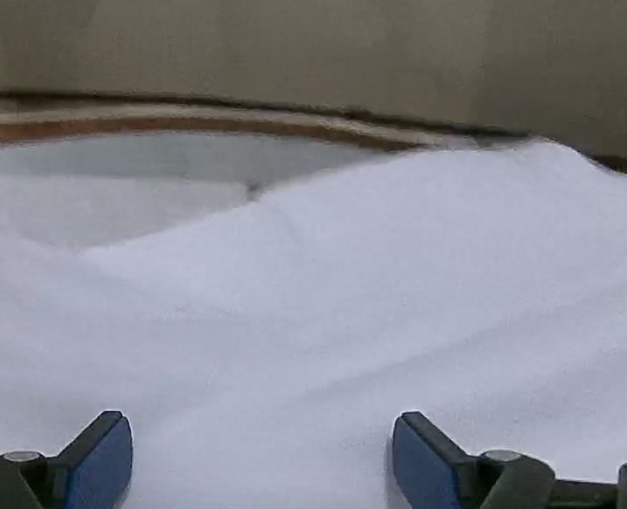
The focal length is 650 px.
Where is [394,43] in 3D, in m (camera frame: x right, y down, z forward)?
(0.040, -0.101, 0.306)

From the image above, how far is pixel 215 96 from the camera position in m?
0.329

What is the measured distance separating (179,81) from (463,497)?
26.8cm

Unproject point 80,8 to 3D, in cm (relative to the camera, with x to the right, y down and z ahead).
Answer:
(-11.2, -12.2, 29.6)

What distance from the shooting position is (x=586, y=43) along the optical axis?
29.7 centimetres

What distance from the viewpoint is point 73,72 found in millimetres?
320

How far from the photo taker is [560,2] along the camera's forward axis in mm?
285

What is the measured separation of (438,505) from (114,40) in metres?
0.273

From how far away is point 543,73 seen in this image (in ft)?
1.021

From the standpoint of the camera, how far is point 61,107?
333 mm

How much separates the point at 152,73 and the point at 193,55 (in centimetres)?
2.4

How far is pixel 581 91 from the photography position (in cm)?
31.6

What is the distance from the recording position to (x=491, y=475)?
0.107 meters

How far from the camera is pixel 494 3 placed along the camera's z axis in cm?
28.9

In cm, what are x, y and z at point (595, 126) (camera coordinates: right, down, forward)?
(15.1, -6.9, 32.8)
